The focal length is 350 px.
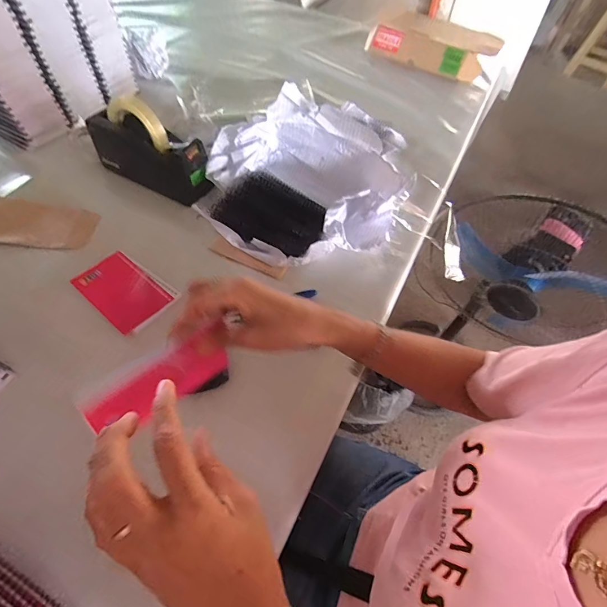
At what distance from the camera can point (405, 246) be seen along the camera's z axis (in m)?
0.57

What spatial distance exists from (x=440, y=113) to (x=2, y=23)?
0.82m

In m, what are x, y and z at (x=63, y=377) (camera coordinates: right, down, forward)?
(-0.283, 0.088, 0.414)

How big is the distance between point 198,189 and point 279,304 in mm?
371

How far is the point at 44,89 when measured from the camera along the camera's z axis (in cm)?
61.5

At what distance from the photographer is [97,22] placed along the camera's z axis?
0.64 meters

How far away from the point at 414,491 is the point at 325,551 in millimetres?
193

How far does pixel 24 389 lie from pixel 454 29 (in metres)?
1.23

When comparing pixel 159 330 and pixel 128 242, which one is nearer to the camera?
pixel 159 330

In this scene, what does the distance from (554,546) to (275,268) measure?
0.42 metres

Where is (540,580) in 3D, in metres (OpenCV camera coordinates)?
(0.124, 0.145, 0.185)

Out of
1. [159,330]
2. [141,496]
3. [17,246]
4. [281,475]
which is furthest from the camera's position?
[17,246]

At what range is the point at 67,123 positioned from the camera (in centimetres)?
66.5

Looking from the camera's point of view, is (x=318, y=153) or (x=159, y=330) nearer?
(x=159, y=330)

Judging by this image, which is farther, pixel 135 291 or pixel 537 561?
pixel 135 291

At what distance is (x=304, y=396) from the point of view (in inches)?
16.85

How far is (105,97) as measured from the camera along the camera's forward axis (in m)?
0.72

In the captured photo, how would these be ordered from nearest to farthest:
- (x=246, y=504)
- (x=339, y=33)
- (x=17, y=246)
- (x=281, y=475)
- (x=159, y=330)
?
(x=246, y=504) < (x=281, y=475) < (x=159, y=330) < (x=17, y=246) < (x=339, y=33)

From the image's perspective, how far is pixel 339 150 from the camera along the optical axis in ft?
1.91

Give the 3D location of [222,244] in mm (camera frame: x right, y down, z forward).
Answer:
(-125, -91, 544)

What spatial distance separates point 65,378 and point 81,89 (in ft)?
1.86

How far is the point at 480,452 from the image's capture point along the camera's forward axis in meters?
0.28

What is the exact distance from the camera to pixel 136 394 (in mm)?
268
